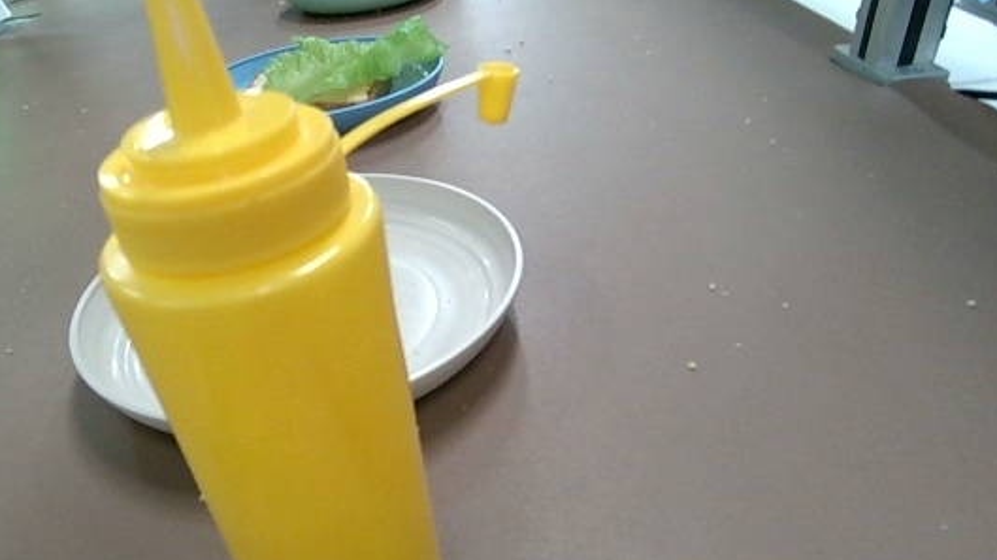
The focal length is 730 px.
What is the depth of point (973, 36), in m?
0.541
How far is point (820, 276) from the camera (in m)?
0.323
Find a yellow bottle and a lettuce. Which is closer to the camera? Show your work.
Yellow bottle: at (244, 261), depth ≈ 10.5 cm
Lettuce: at (323, 68), depth ≈ 54.1 cm
Comparison: 10.5 < 54.1
Closer: yellow bottle
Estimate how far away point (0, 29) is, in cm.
100.7
